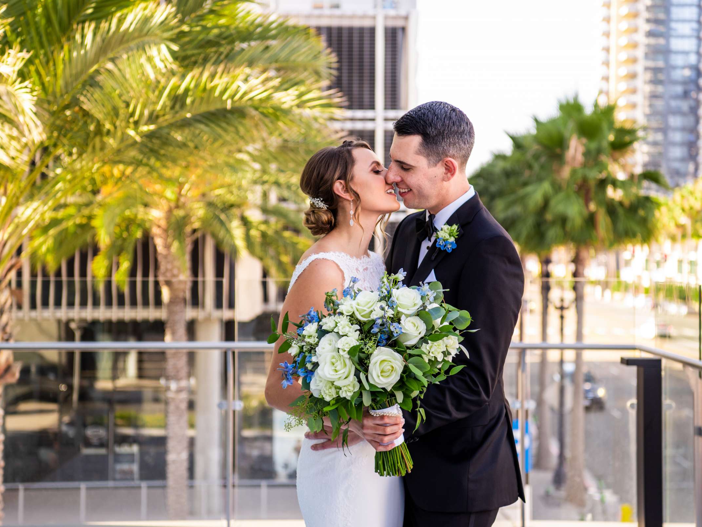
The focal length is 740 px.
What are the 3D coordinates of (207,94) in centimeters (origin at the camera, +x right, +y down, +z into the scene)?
(-132, -154, 678)

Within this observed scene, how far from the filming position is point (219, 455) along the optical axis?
932 centimetres

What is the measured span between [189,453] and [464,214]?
29.7ft

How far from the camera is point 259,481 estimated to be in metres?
6.45

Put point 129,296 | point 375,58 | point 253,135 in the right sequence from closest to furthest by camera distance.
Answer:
point 253,135, point 129,296, point 375,58

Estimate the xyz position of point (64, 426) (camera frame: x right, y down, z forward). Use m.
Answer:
(-3.02, 1.72, 7.84)

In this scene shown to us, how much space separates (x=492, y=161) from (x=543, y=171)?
27.1 ft

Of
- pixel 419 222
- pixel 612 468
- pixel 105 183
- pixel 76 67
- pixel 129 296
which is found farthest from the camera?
pixel 612 468

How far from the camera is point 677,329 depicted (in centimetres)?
455

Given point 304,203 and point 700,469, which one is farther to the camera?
point 304,203

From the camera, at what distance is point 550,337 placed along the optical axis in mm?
13905

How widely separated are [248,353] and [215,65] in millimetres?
3810

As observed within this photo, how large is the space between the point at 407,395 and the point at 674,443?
17.8ft

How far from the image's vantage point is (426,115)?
102 inches

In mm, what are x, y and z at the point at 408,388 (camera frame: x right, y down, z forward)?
(168, 368, 2172)

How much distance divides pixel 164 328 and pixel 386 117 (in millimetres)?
19271

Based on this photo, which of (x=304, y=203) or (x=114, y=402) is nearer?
(x=114, y=402)

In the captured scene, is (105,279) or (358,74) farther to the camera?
(358,74)

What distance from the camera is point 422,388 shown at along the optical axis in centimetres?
218

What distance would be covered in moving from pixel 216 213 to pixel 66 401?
20.6 ft

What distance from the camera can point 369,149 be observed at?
118 inches

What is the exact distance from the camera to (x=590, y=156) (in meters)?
20.2

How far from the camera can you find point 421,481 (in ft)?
8.57
